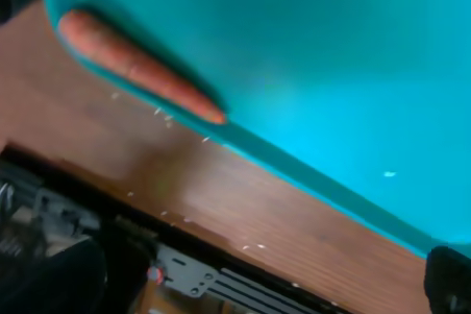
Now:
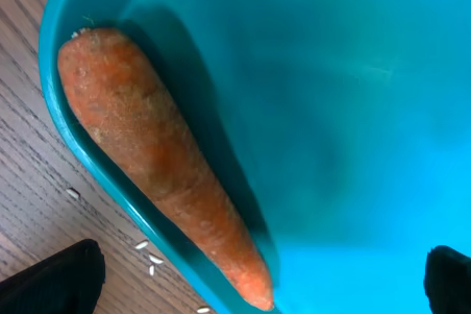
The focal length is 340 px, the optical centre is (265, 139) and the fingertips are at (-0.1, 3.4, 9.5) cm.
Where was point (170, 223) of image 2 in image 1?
[147, 88]
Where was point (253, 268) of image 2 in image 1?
[195, 98]
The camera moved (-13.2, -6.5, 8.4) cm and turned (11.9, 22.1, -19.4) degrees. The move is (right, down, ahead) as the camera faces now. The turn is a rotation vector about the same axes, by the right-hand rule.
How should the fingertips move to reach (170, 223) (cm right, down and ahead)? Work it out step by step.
Match in image 1: (147, 88)
Lens distortion: small
Without the rotation = (147, 88) rotated by (-11.9, -22.1, 19.4) degrees = (-6, 86)
Shift in x = -6 - 170 = -176 px
Pixels from centre = -6 - 265 = -271 px
Depth = (focal length × move right - pixels from centre × move ahead) / shift = (340 × (-13.2) - (-271) × 8.4) / (-176) = (-4488 - (-2276.4)) / (-176) = -2211.6 / (-176) = 12.6 cm
Right of the camera = (x - centre x) × depth / focal length = (170 - 265) × 12.6 / 340 = -3.5 cm
Down from the camera = (y - centre y) × depth / focal length = (223 - 139) × 12.6 / 340 = 3.1 cm
Offset = (right, down, depth) - fingertips = (-3.5, 3.1, 12.6) - (-0.1, 3.4, 9.5) = (-3.4, -0.3, 3.1) cm
Is that point where the fingertips would close? no
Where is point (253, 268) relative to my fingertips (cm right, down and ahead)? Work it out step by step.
Match in image 1: (195, 98)
Lens distortion: small
Without the rotation = (195, 98) rotated by (-11.9, -22.1, 19.4) degrees = (52, 119)
Shift in x = 52 - 253 = -201 px
Pixels from centre = 52 - 265 = -213 px
Depth = (focal length × move right - pixels from centre × move ahead) / shift = (340 × (-13.2) - (-213) × 8.4) / (-201) = (-4488 - (-1789.2)) / (-201) = -2698.8 / (-201) = 13.4 cm
Right of the camera = (x - centre x) × depth / focal length = (253 - 265) × 13.4 / 340 = -0.5 cm
Down from the camera = (y - centre y) × depth / focal length = (268 - 139) × 13.4 / 340 = 5.1 cm
Offset = (right, down, depth) - fingertips = (-0.5, 5.1, 13.4) - (-0.1, 3.4, 9.5) = (-0.4, 1.7, 3.9) cm
Is that point where the fingertips would close? no
